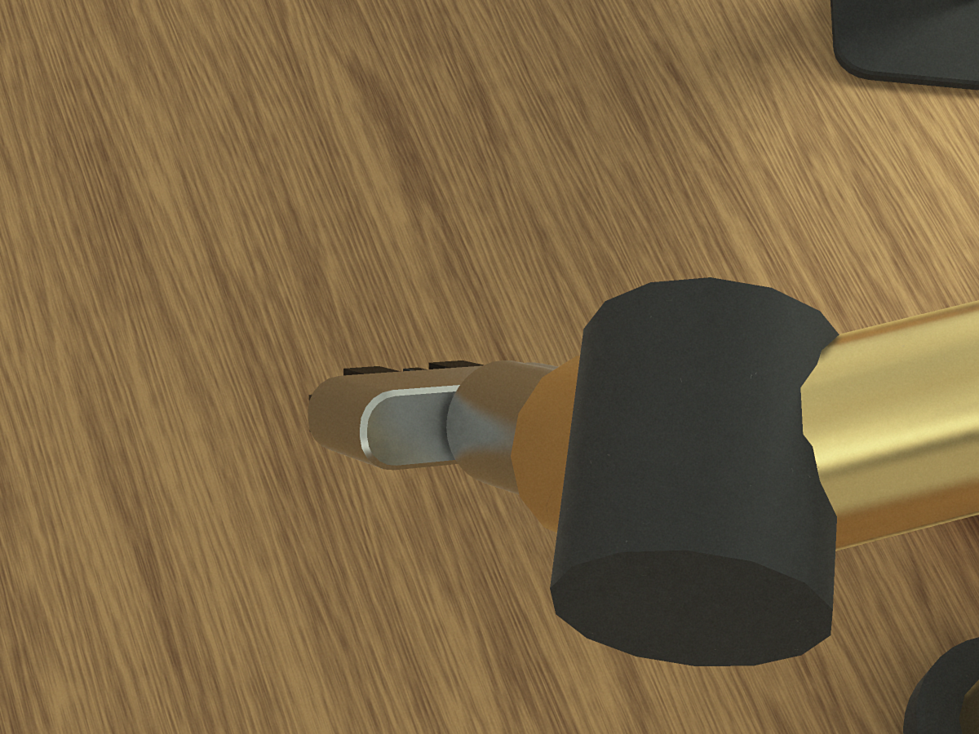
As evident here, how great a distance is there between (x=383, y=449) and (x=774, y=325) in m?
0.19

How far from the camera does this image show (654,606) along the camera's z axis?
0.59 metres

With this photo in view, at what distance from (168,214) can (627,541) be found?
0.76m

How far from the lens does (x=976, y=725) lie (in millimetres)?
1063

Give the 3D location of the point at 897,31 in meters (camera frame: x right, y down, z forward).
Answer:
(0.303, -0.249, 1.381)

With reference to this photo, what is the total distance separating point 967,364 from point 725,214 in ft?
2.33

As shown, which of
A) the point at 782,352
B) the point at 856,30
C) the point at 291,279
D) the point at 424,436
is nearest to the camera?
the point at 782,352

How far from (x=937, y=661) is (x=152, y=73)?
0.67 metres

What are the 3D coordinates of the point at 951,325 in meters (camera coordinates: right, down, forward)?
(0.150, -0.013, 0.605)

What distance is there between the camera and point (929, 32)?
54.47 inches

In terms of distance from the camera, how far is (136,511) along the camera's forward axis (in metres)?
1.15

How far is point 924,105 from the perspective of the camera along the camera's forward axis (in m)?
1.36

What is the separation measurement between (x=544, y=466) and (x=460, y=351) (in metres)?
0.59

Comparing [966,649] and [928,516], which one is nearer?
[928,516]

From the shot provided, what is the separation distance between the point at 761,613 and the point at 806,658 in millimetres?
573

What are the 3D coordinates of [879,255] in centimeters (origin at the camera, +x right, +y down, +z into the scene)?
(27.1, -7.7, 129.1)

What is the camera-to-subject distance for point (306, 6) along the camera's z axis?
1.35 m

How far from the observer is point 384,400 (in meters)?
0.72

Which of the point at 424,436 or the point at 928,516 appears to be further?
the point at 424,436

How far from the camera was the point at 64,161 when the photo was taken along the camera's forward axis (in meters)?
1.27

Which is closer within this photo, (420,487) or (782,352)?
(782,352)

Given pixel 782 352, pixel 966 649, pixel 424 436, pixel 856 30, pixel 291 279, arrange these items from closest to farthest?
pixel 782 352 → pixel 424 436 → pixel 966 649 → pixel 291 279 → pixel 856 30

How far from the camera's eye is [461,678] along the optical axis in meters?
1.11
